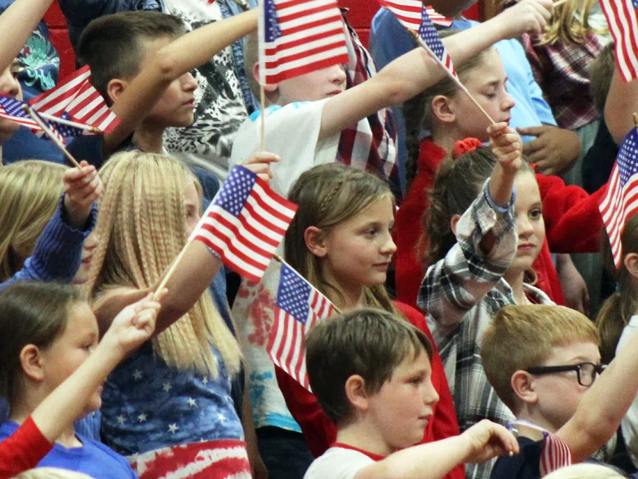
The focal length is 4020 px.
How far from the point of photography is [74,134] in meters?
10.3

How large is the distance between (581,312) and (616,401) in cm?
221

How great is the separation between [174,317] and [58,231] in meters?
0.39

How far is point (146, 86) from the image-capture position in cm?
1008

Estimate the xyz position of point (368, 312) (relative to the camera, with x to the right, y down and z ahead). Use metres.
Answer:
(0.10, 0.15, 8.45)

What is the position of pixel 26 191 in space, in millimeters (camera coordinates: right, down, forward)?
(-665, -110, 9159)

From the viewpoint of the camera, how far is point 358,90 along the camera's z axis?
1011 centimetres

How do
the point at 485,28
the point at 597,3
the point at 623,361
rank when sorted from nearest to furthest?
the point at 623,361, the point at 485,28, the point at 597,3

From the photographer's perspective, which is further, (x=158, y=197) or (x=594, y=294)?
(x=594, y=294)

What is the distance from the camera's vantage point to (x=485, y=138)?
444 inches

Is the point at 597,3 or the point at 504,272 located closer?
the point at 504,272

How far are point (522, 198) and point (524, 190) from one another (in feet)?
0.08

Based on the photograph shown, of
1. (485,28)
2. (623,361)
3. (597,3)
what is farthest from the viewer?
(597,3)

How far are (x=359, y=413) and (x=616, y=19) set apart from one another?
252 cm

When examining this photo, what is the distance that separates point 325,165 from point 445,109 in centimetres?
152

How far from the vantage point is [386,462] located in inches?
304

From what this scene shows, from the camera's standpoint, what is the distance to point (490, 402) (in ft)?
31.6

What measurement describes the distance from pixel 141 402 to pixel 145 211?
23.6 inches

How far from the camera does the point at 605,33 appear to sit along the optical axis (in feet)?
40.8

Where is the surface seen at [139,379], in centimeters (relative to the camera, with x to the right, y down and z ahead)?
(-39, 30, 875)

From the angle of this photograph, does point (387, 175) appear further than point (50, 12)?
No

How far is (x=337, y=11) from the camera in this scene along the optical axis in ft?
32.0

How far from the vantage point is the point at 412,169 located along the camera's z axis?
38.5 feet
